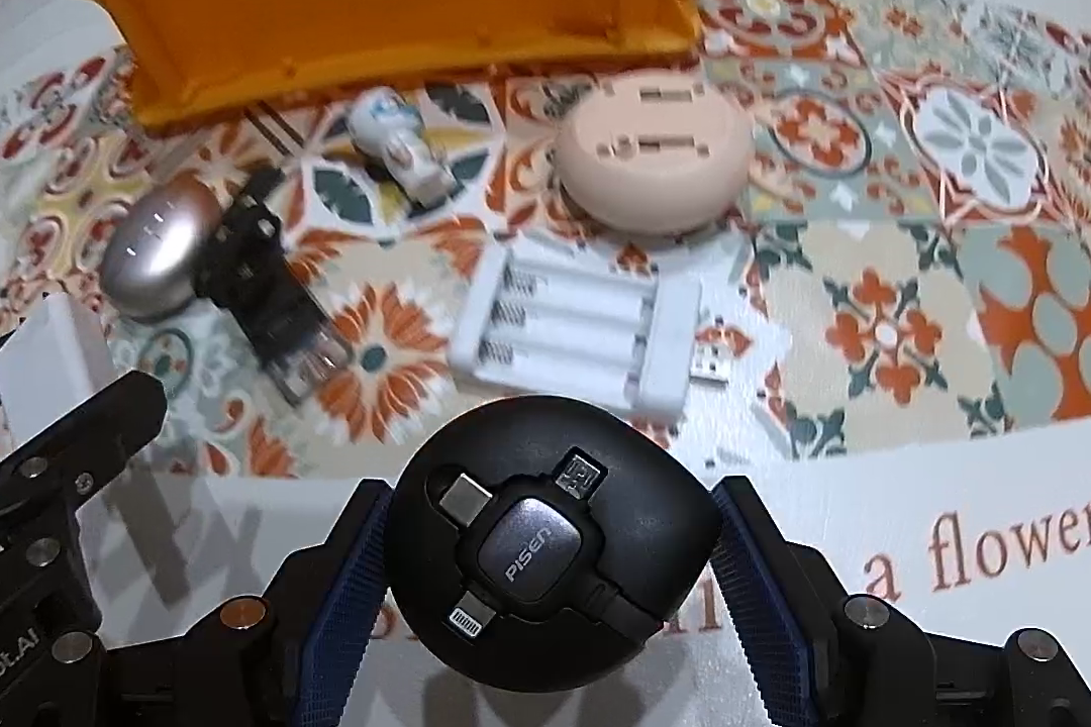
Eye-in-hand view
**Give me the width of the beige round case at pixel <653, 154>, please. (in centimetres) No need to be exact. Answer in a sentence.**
From the image, the width of the beige round case at pixel <653, 154> is estimated at 7 cm.

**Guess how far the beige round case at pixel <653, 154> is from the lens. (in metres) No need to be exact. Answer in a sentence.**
The camera is separated from the beige round case at pixel <653, 154> by 0.20 m.

